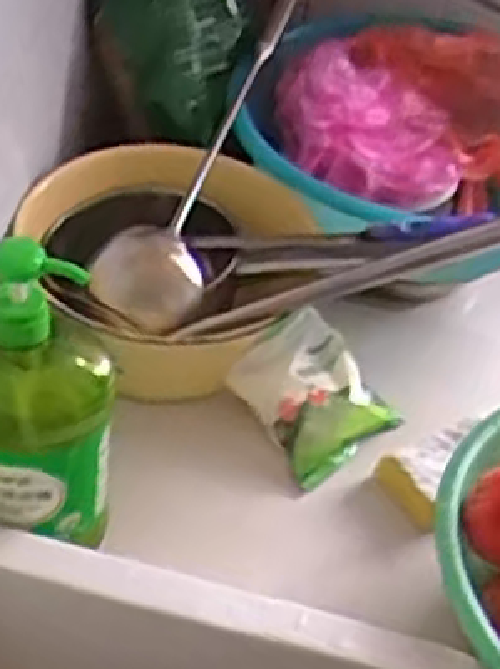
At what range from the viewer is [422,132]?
103.6 centimetres

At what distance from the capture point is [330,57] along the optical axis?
0.97 metres

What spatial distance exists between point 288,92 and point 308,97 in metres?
0.06

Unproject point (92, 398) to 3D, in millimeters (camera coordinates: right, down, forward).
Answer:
(-99, 40, 687)

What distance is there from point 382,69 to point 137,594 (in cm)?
55.7

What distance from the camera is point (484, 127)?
1.02 metres

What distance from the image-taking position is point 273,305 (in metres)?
0.80

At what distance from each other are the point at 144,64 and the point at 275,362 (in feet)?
0.97

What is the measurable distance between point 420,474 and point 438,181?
0.872ft

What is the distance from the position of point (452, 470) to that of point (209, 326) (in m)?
0.20

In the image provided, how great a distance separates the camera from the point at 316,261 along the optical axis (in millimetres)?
847

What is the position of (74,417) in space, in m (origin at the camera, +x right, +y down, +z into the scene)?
(-0.111, 0.052, 0.689)

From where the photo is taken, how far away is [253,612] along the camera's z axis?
0.69m

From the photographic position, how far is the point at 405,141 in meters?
1.03

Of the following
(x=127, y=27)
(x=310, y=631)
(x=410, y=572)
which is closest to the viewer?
(x=310, y=631)

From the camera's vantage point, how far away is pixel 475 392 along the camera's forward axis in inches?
38.79

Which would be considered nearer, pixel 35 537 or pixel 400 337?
pixel 35 537

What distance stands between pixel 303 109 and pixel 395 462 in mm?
322

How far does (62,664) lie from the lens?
735 millimetres

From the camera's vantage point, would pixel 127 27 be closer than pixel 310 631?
No

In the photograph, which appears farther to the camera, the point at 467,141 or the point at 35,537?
the point at 467,141

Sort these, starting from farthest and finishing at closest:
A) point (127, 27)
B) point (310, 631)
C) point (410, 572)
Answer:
point (127, 27) > point (410, 572) > point (310, 631)

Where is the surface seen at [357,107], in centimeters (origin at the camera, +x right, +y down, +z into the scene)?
(9.4, -20.1, 98.4)
